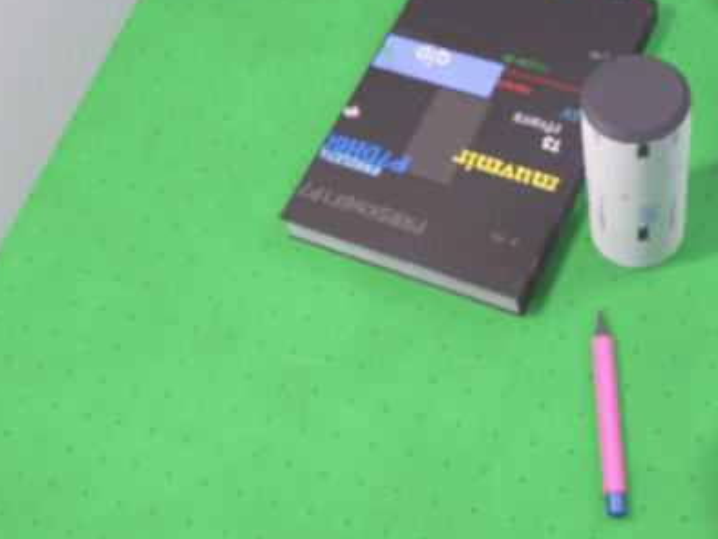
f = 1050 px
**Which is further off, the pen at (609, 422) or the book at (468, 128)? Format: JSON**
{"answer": "book"}

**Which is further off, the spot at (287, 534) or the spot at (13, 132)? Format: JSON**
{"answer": "spot at (13, 132)"}

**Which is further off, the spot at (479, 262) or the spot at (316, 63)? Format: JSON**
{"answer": "spot at (316, 63)"}

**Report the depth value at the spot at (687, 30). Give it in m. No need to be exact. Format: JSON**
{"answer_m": 0.66}

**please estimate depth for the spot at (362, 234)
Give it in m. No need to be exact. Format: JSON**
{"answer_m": 0.62}

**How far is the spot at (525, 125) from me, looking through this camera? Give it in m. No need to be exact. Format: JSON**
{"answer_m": 0.63}

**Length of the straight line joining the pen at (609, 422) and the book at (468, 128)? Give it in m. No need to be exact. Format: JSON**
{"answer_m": 0.20}

